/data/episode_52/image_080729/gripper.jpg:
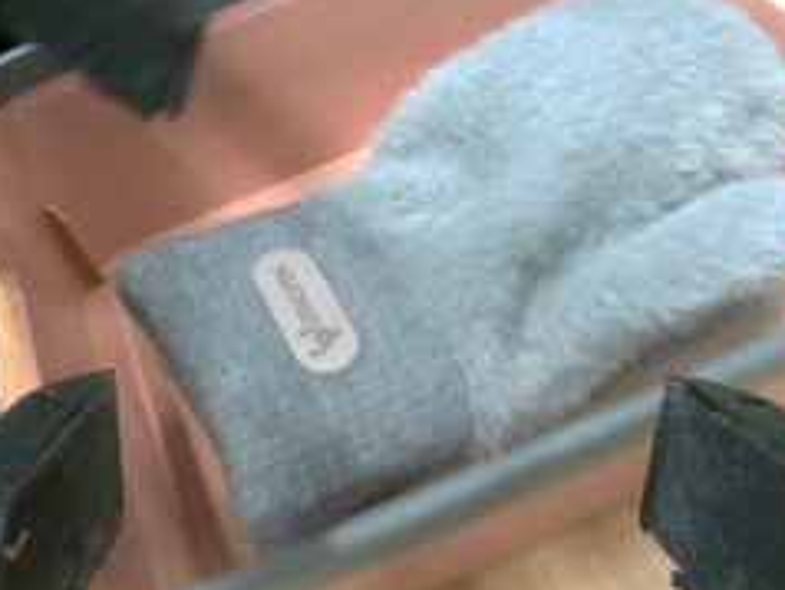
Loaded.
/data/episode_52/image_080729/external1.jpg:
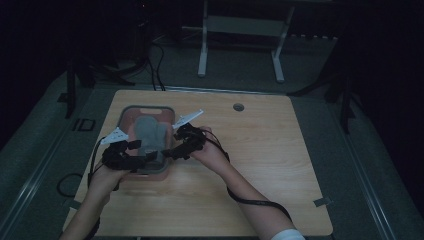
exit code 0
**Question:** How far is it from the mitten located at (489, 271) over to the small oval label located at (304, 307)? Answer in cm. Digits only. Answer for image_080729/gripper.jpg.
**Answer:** 4.9

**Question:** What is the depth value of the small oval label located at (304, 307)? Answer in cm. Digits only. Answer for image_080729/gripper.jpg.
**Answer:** 17.4

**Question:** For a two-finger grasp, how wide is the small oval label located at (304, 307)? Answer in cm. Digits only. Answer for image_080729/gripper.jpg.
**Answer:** 1.7

